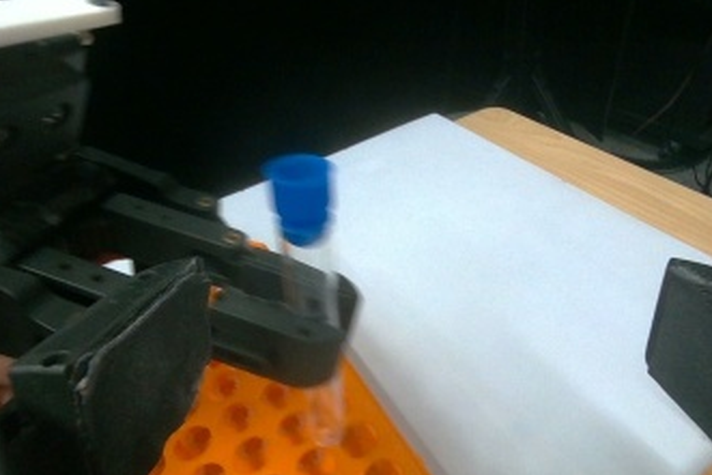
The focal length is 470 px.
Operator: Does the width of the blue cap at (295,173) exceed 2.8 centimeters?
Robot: no
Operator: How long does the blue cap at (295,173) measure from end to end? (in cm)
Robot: 2.1 centimeters
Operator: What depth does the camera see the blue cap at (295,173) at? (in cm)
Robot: 10.9 centimeters
